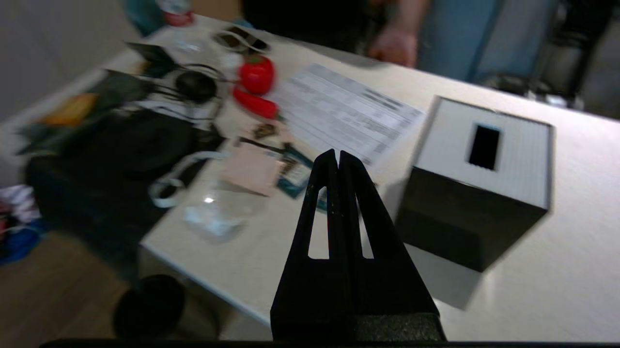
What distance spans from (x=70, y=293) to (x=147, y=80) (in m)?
1.19

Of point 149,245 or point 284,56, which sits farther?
point 284,56

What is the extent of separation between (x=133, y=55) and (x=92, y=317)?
1104 mm

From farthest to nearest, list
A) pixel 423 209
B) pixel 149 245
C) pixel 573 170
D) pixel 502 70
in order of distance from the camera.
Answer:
pixel 502 70 > pixel 573 170 > pixel 149 245 > pixel 423 209

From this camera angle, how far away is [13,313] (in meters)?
1.29

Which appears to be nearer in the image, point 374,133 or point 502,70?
point 374,133

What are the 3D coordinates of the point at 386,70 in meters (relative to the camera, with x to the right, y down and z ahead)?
(0.162, -0.233, 0.679)

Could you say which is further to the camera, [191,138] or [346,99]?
[346,99]

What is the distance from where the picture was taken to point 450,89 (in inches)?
24.73

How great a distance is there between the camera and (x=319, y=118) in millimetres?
589

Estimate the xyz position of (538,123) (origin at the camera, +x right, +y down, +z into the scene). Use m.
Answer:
(0.255, -0.061, 0.352)

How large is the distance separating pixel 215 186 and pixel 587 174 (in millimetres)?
582

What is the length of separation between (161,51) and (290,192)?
1.473 ft

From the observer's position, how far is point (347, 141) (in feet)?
1.81

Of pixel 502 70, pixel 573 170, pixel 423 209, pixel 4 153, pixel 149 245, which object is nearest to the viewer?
pixel 423 209

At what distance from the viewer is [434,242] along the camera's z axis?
397mm

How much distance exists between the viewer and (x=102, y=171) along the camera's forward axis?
0.51m

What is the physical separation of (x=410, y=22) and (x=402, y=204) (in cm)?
48.0

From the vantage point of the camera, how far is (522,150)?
328mm

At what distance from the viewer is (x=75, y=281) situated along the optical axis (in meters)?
1.35

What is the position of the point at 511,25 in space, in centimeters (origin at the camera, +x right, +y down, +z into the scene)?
(91.5, -70.2, 143.2)

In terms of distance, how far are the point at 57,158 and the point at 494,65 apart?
1817 mm

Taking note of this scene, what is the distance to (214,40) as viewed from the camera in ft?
2.48
